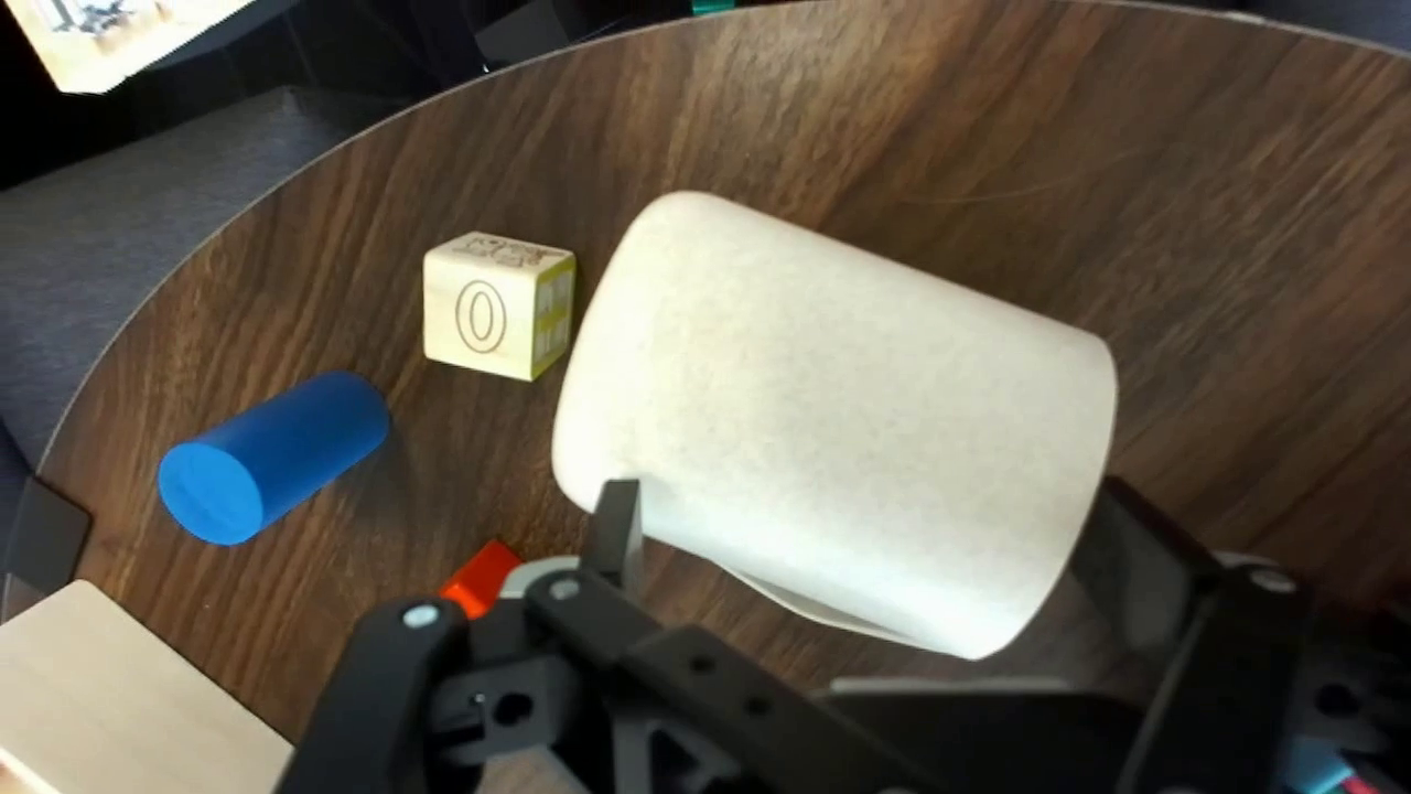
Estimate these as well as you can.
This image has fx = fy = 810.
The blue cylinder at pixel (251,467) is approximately 29 mm in width.
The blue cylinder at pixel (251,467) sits 206 mm from the camera.
